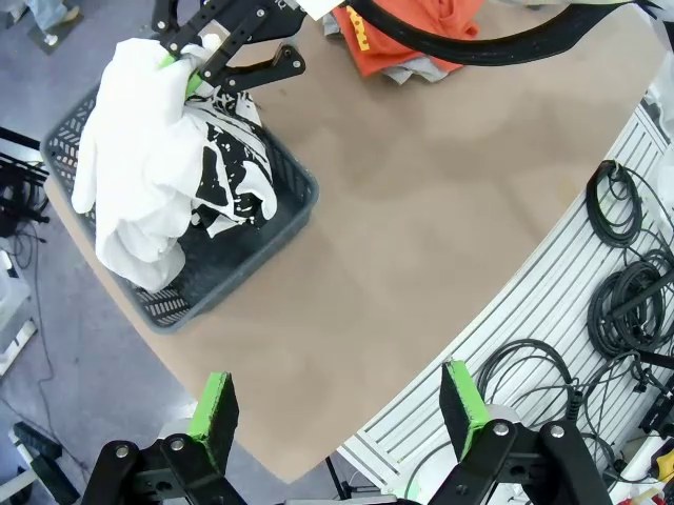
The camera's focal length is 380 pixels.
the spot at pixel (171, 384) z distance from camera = 131.5 cm.
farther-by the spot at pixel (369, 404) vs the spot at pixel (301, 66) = 22.8 cm.
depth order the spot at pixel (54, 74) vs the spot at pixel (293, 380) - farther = The spot at pixel (54, 74).
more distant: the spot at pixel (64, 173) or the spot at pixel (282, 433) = The spot at pixel (282, 433).
